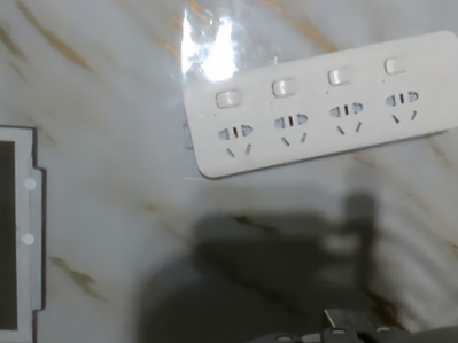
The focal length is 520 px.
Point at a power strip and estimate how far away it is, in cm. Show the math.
Pixel: (372, 95)
Edge pixels: (318, 57), (338, 151)
Apparent span = sqrt((338 - 318)^2 + (151 - 57)^2) = 96 px
Physical span: about 7.0 cm
Depth = focal length * physical span / apparent span = 520 * 7.0 / 96 = 37.9 cm
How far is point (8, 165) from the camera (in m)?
0.397
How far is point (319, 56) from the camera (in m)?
0.380
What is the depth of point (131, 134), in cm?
40.4
